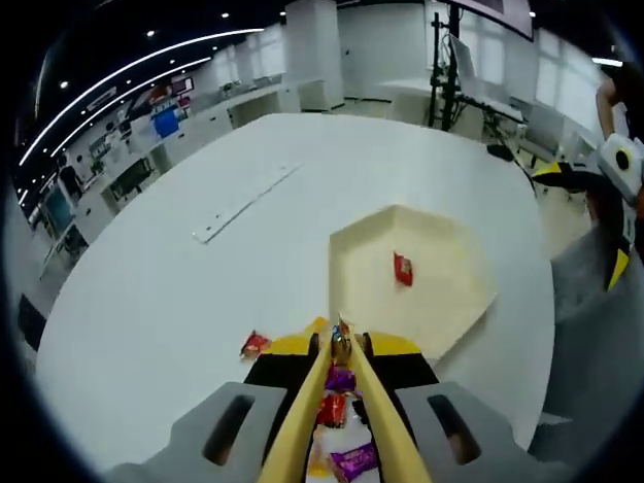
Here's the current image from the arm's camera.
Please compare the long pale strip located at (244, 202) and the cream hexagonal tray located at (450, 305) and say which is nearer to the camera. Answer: The cream hexagonal tray
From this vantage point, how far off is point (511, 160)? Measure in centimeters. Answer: 44 cm
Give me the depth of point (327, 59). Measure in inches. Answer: 121 in
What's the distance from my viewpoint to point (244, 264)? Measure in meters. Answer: 0.32 m
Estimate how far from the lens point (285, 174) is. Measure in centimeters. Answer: 49 cm
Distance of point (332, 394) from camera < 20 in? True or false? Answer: True
